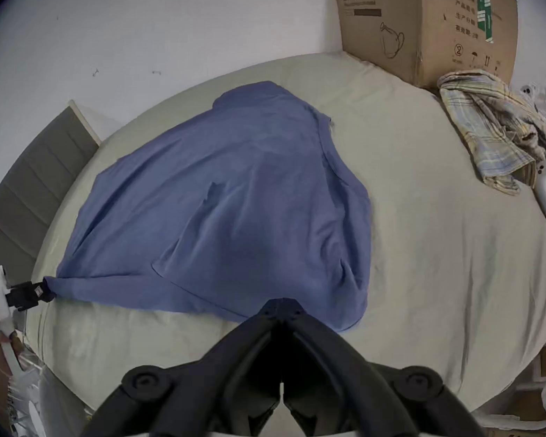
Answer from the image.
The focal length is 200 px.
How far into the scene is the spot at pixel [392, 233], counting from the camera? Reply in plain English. Looks like 172 millimetres.
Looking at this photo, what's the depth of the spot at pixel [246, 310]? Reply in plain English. Roughly 165 millimetres from the viewpoint.
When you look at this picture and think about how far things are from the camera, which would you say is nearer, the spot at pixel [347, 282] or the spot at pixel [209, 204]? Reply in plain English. The spot at pixel [347, 282] is closest.
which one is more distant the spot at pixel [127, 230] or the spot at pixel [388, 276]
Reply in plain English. The spot at pixel [127, 230].
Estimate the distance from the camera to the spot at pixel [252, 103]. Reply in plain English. It's about 382 millimetres away.
